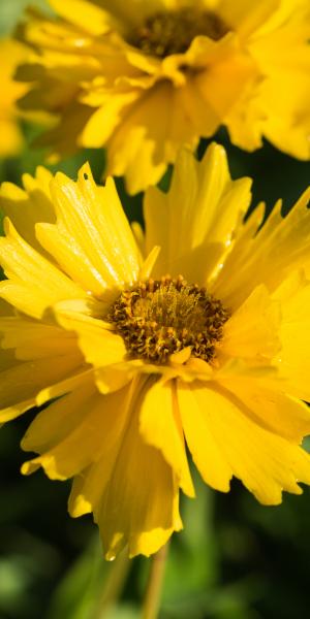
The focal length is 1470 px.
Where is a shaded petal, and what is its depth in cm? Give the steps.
Location: (128, 485)
Edge pixels: (114, 394), (136, 553)
Size in pixels = sqrt((136 - 114)^2 + (553 - 394)^2) = 161 px
Physical size ≈ 1.8 cm
Distance from the camera = focal length * physical size / size in pixels = 1470 * 1.8 / 161 = 16.4 cm
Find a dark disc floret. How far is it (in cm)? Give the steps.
Location: (168, 319)
Edge pixels: (107, 316), (224, 322)
Size in pixels = sqrt((224 - 107)^2 + (322 - 316)^2) = 117 px
Physical size ≈ 1.5 cm
Distance from the camera = focal length * physical size / size in pixels = 1470 * 1.5 / 117 = 18.8 cm
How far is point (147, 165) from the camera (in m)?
0.21
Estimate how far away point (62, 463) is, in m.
0.17
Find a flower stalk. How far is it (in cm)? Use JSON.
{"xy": [155, 584], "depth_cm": 17.8}
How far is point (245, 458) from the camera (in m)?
0.17
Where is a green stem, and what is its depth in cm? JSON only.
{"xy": [113, 586], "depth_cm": 19.0}
